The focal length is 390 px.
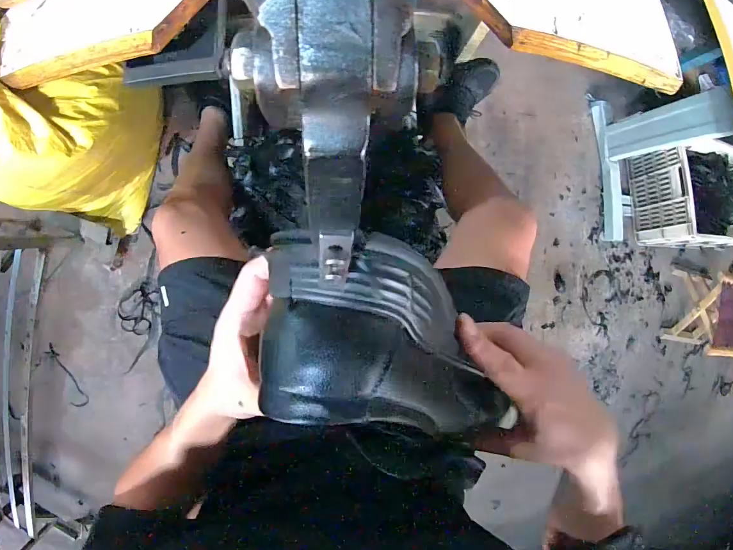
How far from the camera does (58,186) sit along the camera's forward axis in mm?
500

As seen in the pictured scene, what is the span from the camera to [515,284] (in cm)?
56.3

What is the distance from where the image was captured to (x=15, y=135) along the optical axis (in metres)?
0.334

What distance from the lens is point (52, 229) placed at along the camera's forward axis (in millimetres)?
874

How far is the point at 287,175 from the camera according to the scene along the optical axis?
0.702 meters

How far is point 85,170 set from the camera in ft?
1.798

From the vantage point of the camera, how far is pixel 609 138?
1.123 meters

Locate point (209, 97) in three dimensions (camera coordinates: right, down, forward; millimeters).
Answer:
(-319, -381, 720)

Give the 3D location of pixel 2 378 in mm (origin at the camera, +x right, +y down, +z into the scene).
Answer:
(-1064, 321, 756)

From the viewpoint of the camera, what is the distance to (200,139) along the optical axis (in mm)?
710

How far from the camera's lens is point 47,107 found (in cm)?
37.9
